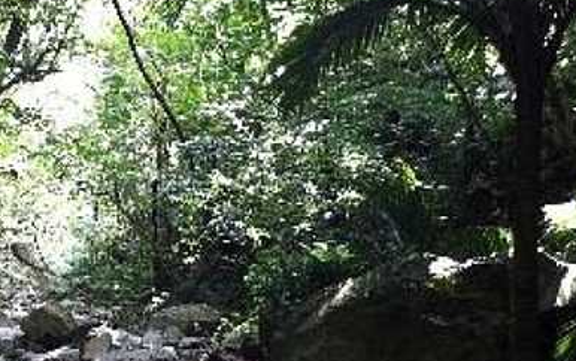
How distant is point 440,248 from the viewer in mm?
9705

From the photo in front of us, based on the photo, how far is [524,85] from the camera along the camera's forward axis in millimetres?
6991

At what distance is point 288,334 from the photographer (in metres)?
8.60

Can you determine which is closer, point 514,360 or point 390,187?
point 514,360

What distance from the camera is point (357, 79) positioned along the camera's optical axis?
521 inches

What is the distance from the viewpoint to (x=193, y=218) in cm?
1410

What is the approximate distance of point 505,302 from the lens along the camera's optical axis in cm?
801

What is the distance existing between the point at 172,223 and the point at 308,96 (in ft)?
29.4

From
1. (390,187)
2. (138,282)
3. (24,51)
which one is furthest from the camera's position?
(138,282)

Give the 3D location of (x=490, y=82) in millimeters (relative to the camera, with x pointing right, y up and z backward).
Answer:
(2394, 1161, -12470)

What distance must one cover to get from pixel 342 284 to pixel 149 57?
12.9 metres

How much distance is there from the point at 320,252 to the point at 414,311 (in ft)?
8.49

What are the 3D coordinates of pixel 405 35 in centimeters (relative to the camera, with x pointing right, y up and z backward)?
(131, 162, -1169)

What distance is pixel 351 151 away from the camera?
11.1 meters

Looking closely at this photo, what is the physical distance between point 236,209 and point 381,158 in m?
1.71

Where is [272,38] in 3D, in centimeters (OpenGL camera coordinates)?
(-23, 210, -1539)

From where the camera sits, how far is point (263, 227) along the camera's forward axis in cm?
1144

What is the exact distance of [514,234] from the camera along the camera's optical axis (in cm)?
714

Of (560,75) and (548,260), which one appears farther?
(560,75)

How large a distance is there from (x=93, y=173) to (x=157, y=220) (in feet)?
13.0

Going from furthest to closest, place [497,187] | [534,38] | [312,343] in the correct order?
[497,187] → [312,343] → [534,38]

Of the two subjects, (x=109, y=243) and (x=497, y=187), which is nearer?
(x=497, y=187)

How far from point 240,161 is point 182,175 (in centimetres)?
113
